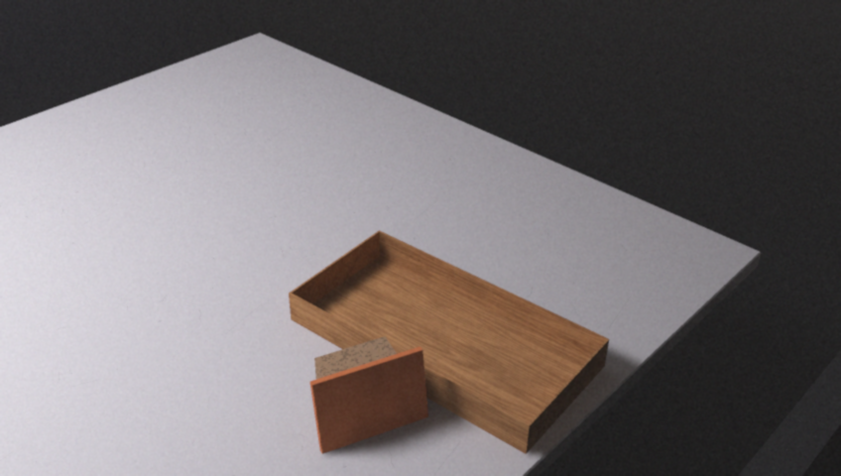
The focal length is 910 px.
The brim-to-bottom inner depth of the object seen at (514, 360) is 4.4 centimeters.
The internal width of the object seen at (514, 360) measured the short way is 18.1 centimeters.
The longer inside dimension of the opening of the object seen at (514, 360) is 37.3 centimeters.
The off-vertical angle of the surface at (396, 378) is 11 deg.
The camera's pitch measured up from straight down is 54 deg.
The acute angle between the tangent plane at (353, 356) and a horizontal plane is 0 deg.
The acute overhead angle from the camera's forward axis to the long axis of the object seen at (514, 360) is 52 deg.
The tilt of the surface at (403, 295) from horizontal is 0 deg.
